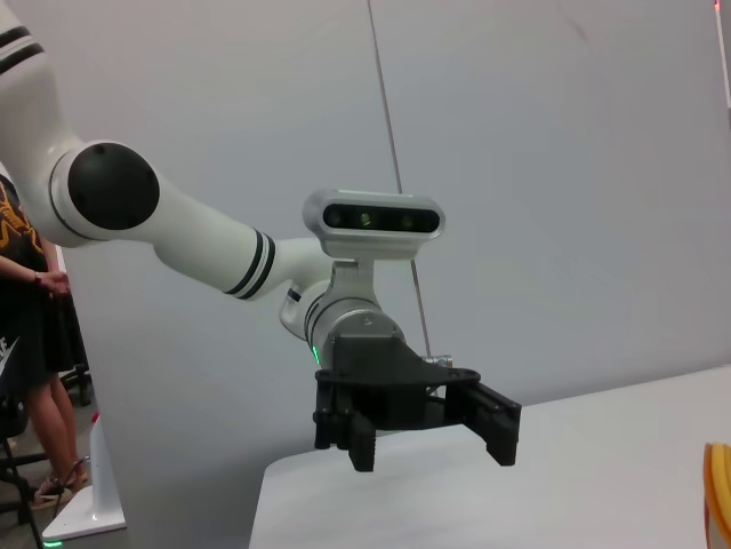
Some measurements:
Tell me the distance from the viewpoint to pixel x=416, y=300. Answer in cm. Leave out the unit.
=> 86.0
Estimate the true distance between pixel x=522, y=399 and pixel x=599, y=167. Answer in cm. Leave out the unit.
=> 30.7
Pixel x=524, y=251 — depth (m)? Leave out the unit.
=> 0.867
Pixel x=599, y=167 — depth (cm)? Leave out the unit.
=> 86.6
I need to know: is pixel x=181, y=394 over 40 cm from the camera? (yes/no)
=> yes
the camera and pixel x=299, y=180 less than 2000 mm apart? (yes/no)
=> yes
